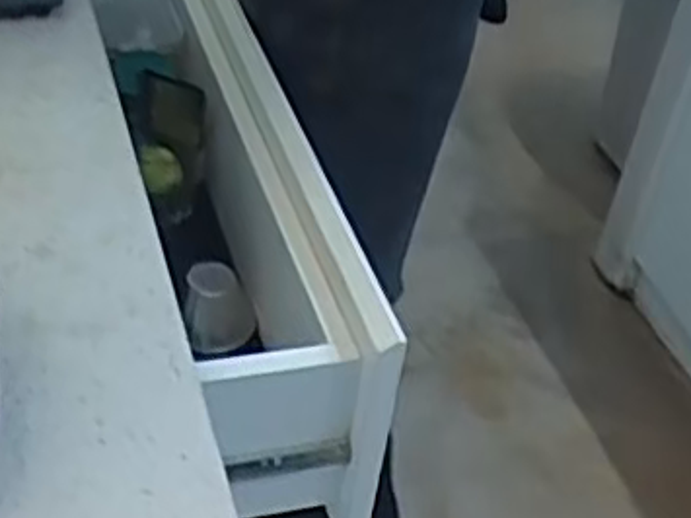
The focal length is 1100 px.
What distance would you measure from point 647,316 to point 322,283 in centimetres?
102.7

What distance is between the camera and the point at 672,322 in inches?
64.03

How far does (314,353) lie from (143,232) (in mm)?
141

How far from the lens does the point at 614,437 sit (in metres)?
1.534

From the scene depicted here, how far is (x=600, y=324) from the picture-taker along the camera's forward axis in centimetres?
166.6

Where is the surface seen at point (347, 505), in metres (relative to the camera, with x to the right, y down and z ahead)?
(0.001, 0.172, 0.781)

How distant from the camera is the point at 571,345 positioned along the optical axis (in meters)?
1.647

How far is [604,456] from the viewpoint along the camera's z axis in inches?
59.59

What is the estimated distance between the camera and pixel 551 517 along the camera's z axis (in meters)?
1.439

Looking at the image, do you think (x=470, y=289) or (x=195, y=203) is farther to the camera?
(x=470, y=289)

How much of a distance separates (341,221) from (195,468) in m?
0.247

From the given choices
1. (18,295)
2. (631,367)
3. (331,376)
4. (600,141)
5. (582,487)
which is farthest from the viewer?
(600,141)

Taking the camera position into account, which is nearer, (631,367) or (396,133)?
(396,133)

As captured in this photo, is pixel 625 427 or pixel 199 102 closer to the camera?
pixel 199 102

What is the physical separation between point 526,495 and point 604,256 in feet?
1.373

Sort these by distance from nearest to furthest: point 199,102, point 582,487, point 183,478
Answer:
point 183,478 < point 199,102 < point 582,487

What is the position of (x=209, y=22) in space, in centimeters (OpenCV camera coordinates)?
(-11.9, -20.7, 95.3)

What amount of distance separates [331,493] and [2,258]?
0.981ft

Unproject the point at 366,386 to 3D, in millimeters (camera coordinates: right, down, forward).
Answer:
(13, 81, 710)

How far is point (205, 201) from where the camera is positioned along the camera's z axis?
0.929 meters

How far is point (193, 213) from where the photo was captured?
36.41 inches

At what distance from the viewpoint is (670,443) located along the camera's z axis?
1.525m

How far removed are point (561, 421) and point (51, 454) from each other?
113.9 cm
